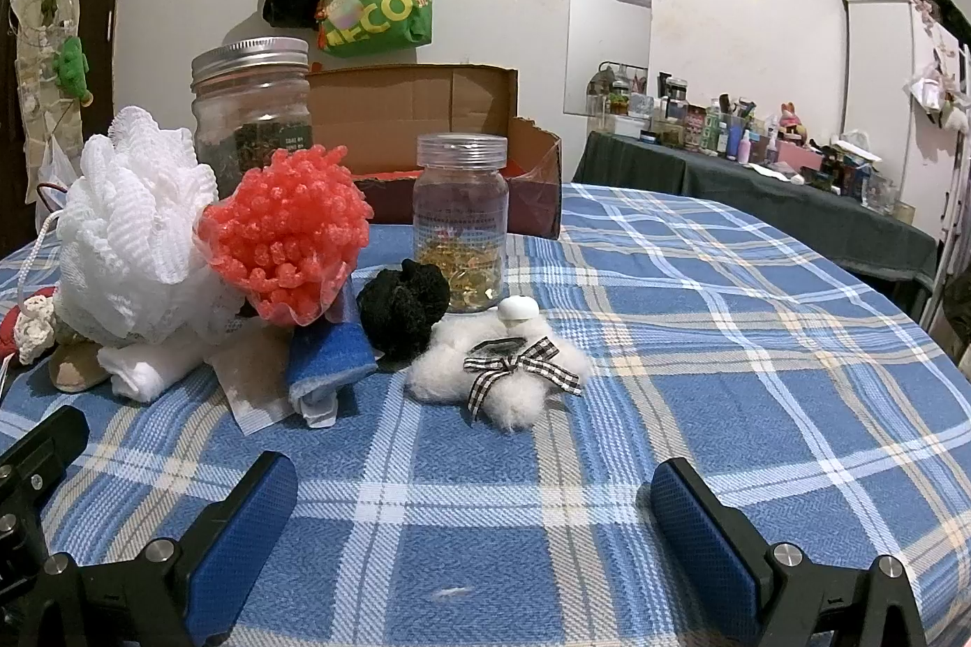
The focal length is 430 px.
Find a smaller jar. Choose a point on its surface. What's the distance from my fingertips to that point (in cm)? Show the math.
Where the fingertips would meet: at (475, 456), depth ~ 12.9 cm
Smaller jar: at (461, 196), depth ~ 17.5 cm
Forward = object depth - fingertip depth = 17.5 - 12.9 = 4.6 cm
Right of the fingertips ~ -0.5 cm
Down from the fingertips ~ -9.6 cm
Total distance = sqrt(forward**2 + right**2 + down**2) = sqrt(4.6**2 + (-0.5)**2 + (-9.6)**2) = 10.7 cm
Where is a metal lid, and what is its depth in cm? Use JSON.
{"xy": [260, 51], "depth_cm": 13.0}
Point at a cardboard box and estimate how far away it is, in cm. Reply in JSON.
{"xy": [376, 111], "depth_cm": 46.4}
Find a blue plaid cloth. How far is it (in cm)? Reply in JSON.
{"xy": [469, 612], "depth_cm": 7.7}
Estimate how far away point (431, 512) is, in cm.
10.0
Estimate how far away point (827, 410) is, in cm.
13.3
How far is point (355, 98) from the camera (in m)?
0.453
